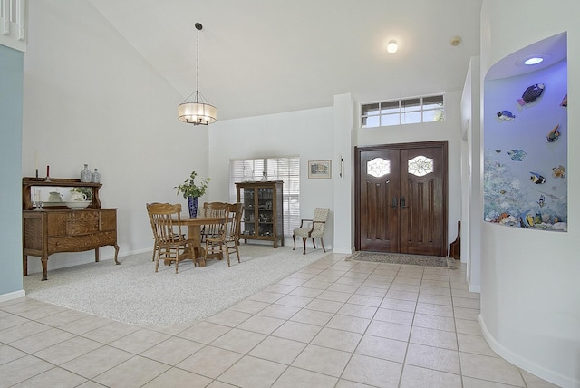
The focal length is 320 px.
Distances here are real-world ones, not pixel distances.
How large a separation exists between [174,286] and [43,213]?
2.07 meters

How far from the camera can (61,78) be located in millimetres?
5016

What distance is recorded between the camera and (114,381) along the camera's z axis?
6.39 ft

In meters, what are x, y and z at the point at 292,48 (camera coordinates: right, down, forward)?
(0.04, -2.41, 5.30)

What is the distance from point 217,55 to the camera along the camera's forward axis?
580 centimetres

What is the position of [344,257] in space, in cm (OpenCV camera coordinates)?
(99, 115, 574)

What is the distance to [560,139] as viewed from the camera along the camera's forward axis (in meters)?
2.38

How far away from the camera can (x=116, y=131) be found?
5812 mm

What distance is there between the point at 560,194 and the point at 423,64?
11.4 ft

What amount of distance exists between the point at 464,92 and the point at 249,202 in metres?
4.54

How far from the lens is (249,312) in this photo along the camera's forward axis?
3107 millimetres

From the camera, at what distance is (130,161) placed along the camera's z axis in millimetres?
6039

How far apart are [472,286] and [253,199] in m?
4.53

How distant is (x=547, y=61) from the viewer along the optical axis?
2303 mm

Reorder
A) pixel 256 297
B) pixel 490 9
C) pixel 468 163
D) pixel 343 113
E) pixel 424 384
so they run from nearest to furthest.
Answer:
pixel 424 384, pixel 490 9, pixel 256 297, pixel 468 163, pixel 343 113

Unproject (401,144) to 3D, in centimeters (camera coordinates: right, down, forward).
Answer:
(210, -93, 604)

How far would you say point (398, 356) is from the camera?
2.24m

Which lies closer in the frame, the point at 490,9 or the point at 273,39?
the point at 490,9

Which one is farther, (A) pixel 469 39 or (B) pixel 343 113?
(B) pixel 343 113

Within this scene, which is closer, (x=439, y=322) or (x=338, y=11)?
(x=439, y=322)

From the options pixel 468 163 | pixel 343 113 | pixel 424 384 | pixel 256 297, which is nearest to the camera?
pixel 424 384

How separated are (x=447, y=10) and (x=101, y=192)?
19.7ft

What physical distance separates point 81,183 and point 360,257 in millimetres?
4829
